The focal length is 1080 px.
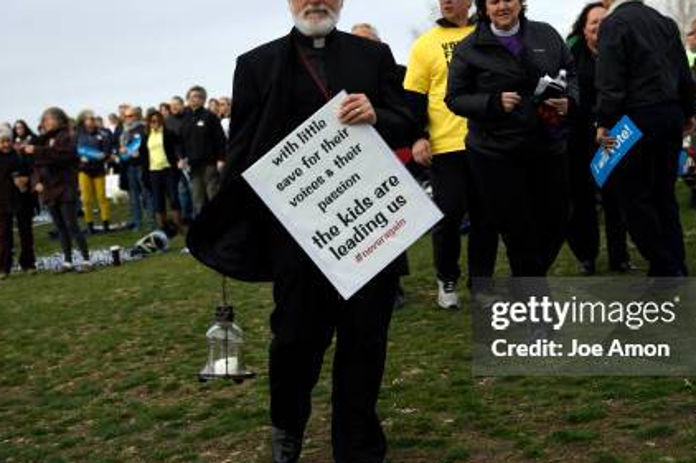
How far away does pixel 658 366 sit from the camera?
5.63 meters

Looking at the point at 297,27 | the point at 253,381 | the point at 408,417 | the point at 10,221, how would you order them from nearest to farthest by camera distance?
1. the point at 297,27
2. the point at 408,417
3. the point at 253,381
4. the point at 10,221

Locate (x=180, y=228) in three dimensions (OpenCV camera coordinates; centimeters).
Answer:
(-289, -6, 1869)

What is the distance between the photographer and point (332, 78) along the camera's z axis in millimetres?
4541

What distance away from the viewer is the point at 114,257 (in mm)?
14808

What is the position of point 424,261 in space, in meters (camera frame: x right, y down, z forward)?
(0.79, 0.30, 11.04)

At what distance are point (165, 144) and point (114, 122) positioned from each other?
793 centimetres

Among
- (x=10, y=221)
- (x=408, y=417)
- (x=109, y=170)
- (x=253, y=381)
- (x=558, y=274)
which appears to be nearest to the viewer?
(x=408, y=417)

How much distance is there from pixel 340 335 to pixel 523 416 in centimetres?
118

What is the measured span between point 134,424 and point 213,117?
1078 cm

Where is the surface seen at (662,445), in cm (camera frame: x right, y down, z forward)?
(133, 91, 453)

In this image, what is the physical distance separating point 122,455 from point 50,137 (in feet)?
32.2

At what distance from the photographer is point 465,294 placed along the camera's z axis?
343 inches

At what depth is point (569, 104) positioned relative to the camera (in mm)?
6237

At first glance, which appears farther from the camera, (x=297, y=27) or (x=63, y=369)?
(x=63, y=369)

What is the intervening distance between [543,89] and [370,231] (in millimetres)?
2177

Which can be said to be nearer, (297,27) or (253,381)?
(297,27)

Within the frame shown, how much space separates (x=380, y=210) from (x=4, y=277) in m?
11.5

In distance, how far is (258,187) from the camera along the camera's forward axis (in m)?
4.44

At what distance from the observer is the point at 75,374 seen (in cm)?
762

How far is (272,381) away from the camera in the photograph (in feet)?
15.7

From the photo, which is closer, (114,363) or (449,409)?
(449,409)

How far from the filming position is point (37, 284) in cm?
1371
